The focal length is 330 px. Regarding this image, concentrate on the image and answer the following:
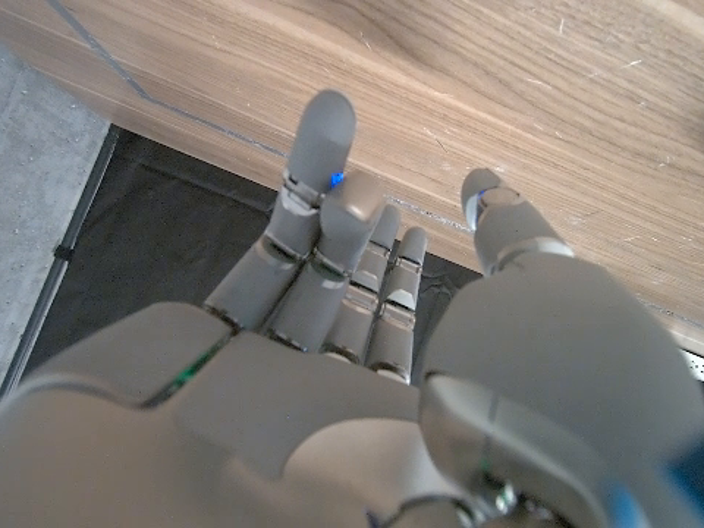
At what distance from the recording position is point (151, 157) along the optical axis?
725 millimetres

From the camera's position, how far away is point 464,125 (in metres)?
0.252

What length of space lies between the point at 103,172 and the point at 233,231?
304mm

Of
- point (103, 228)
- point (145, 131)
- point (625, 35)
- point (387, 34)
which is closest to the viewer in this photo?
point (625, 35)

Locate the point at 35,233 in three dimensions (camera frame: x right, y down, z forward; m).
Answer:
(-0.603, -0.052, 0.656)

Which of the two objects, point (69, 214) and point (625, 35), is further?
point (69, 214)

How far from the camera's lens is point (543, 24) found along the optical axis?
155mm

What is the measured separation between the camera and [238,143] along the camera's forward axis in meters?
0.511

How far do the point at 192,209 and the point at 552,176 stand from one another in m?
0.672

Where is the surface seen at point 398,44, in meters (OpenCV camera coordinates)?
(0.029, -0.123, 0.203)

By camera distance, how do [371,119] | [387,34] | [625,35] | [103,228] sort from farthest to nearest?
1. [103,228]
2. [371,119]
3. [387,34]
4. [625,35]

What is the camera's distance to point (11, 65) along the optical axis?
0.522m

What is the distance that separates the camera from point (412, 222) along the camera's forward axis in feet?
1.825

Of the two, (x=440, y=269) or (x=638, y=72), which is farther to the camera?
(x=440, y=269)

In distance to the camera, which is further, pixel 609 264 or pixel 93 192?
pixel 93 192

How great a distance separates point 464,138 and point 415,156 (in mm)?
67

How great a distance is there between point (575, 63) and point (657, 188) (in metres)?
0.134

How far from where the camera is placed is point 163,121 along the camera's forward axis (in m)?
0.544

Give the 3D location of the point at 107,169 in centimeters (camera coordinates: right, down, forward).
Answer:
(-51.8, -18.5, 72.8)

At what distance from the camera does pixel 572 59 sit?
165 mm

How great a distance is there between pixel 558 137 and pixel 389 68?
0.407 ft

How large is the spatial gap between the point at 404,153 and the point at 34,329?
829 mm

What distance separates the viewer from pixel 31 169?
0.607 m
